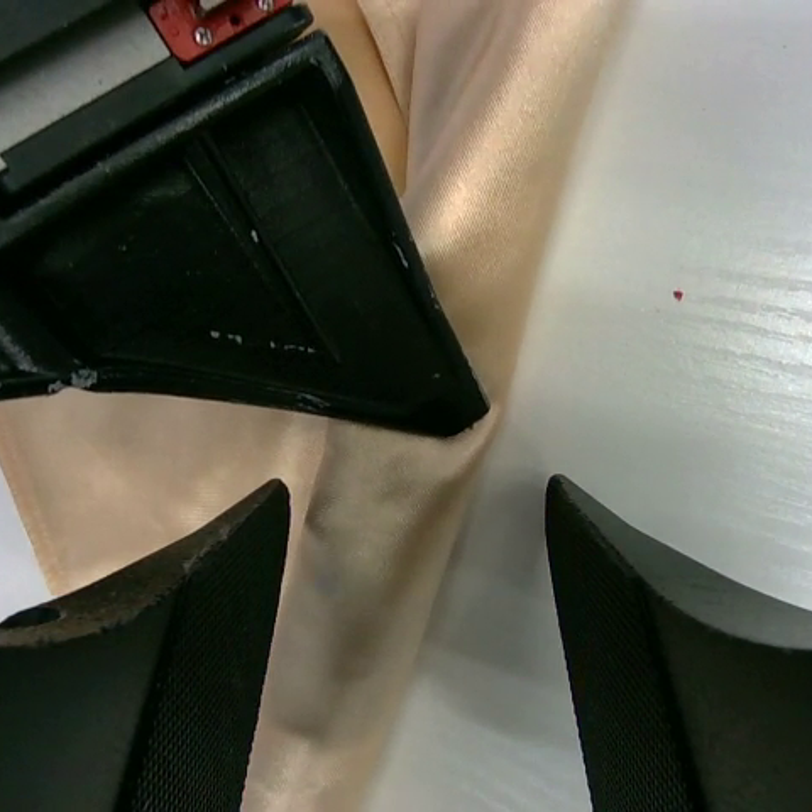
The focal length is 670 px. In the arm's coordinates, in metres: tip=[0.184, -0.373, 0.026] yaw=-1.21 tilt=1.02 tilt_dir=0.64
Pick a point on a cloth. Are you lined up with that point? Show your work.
Cloth: at (474, 97)
Spot straight below the gripper: (438, 489)
Gap right in the image: about 0.012 m
Gap up in the image: about 0.097 m
Image right, in the arm's axes = (cos(yaw), sin(yaw)) = (cos(-1.21), sin(-1.21)) = (0.353, -0.936)
Image up, in the arm's axes = (-sin(yaw), cos(yaw)) = (0.936, 0.353)
Move = gap right * image right + gap up * image up = 0.012 * (0.353, -0.936) + 0.097 * (0.936, 0.353) = (0.095, 0.023) m
New position = tip + move = (0.184, -0.373) + (0.095, 0.023) = (0.279, -0.350) m
Length of the move = sqrt(0.095^2 + 0.023^2) = 0.098 m
Lined up (within 0.02 m)? 0.098 >= 0.02, so no
